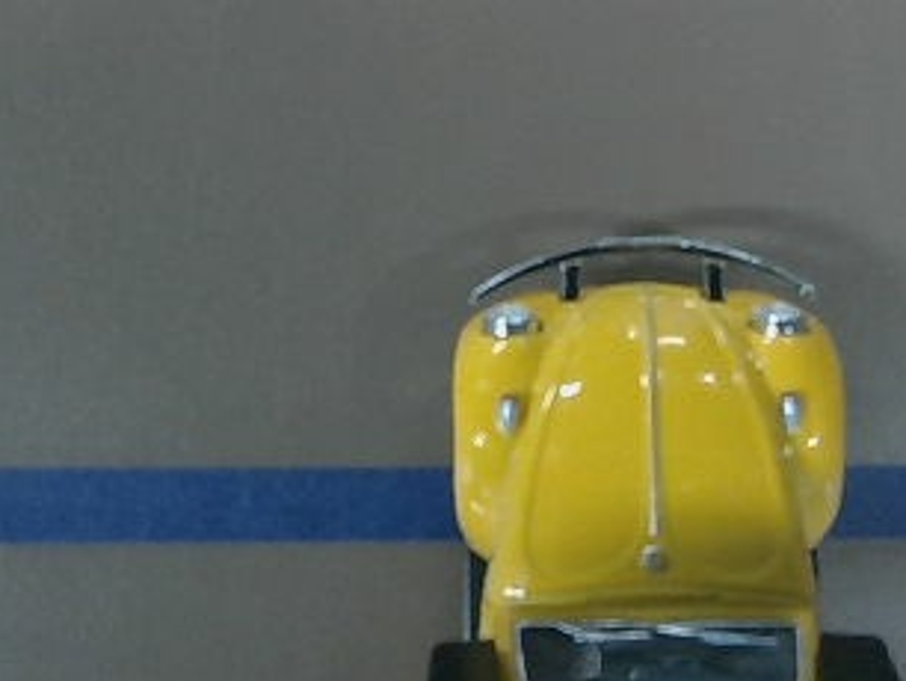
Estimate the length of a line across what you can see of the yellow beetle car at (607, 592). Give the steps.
True size ≈ 3.6 cm
Edges: (481, 592), (815, 592)
Size in pixels = 815 - 481 = 334 px
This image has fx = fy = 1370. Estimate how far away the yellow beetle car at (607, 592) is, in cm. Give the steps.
Distance = focal length × true size / size in pixels = 1370 × 3.6 / 334 = 14.8 cm
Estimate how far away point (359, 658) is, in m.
0.187
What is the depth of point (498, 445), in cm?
16.1
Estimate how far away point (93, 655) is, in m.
0.185
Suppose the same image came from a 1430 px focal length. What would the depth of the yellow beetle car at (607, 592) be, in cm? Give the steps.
Distance = focal length × true size / size in pixels = 1430 × 3.6 / 334 = 15.4 cm
